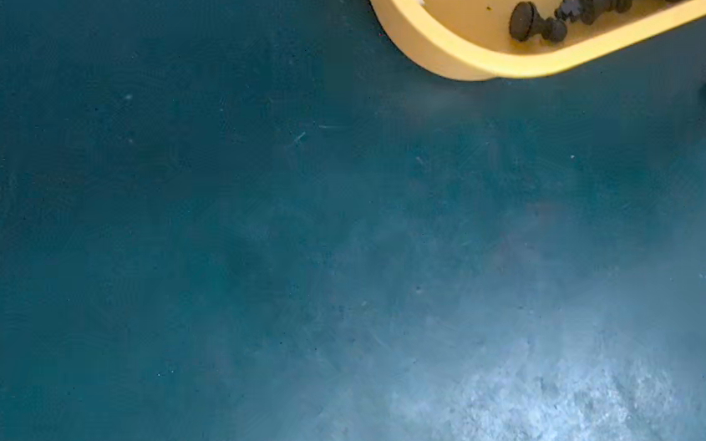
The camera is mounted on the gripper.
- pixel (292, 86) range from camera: 220 millimetres
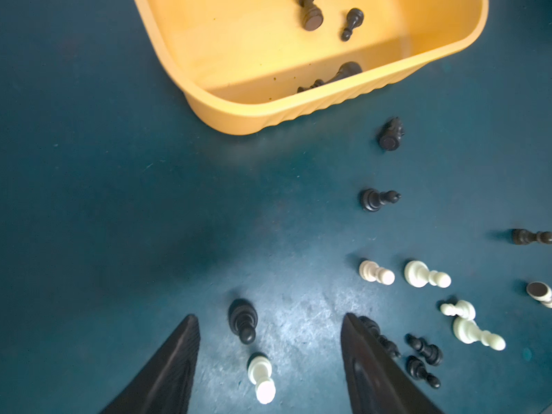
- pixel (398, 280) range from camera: 208 millimetres
